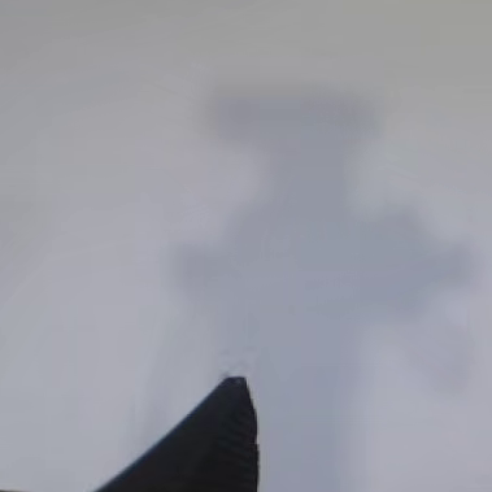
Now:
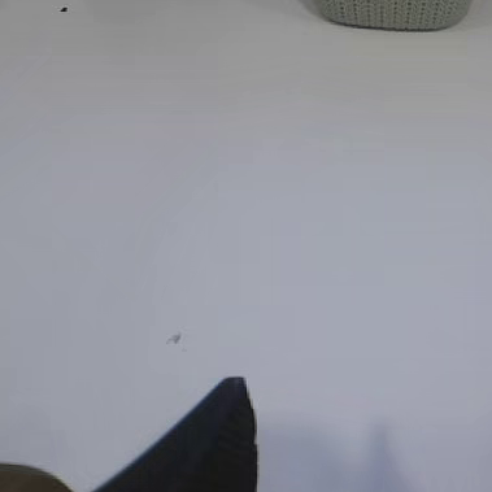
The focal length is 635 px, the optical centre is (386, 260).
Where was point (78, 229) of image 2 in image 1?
[116, 263]
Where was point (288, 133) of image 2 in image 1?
[321, 135]
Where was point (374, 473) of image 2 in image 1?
out of view
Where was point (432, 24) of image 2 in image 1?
out of view
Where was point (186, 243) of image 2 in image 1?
[224, 280]
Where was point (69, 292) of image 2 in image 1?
[118, 336]
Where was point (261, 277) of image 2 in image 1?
[301, 320]
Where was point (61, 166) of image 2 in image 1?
[87, 184]
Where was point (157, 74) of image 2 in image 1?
[171, 51]
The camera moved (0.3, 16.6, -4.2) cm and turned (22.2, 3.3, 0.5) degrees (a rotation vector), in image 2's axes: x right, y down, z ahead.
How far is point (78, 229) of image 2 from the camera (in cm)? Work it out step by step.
Same point in image 1: (116, 263)
Lens distortion: small
Corrected for the turn = (116, 263) rotated by (-22.2, -3.3, -0.5) degrees = (47, 530)
Parallax in y = 530 − 229 = 301 px
Pixels from centre = 530 − 260 = 270 px
Depth = (focal length × move down − pixels from centre × move ahead) / parallax = (635 × 16.6 − 270 × (-4.2)) / 301 = (10541 − (-1134)) / 301 = 11675 / 301 = 38.8 cm
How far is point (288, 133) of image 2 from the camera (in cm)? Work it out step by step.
Same point in image 1: (321, 135)
Lens distortion: small
Corrected for the turn = (321, 135) rotated by (-22.2, -3.3, -0.5) degrees = (283, 385)
Parallax in y = 385 − 133 = 252 px
Pixels from centre = 385 − 260 = 125 px
Depth = (focal length × move down − pixels from centre × move ahead) / parallax = (635 × 16.6 − 125 × (-4.2)) / 252 = (10541 − (-525)) / 252 = 11066 / 252 = 43.9 cm
